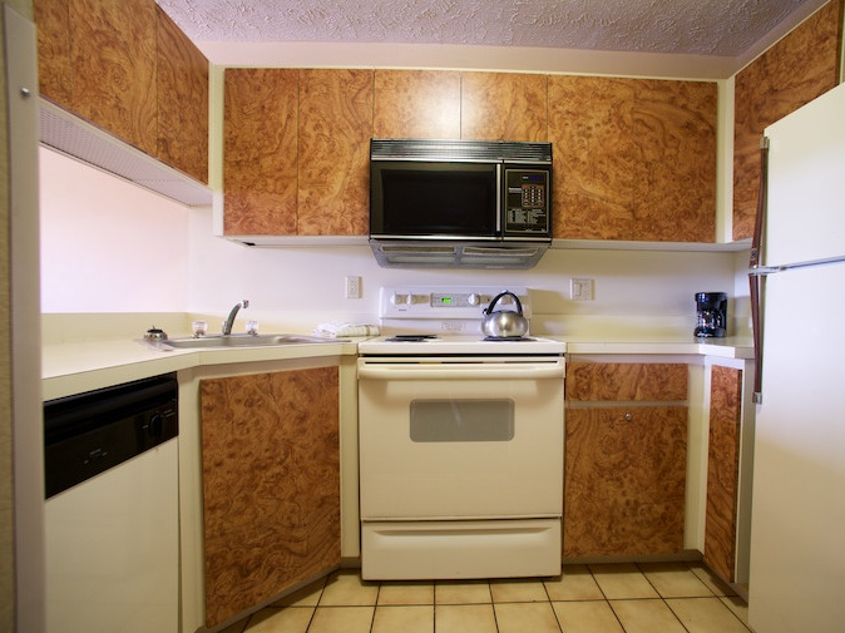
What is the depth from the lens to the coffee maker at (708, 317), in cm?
169.9
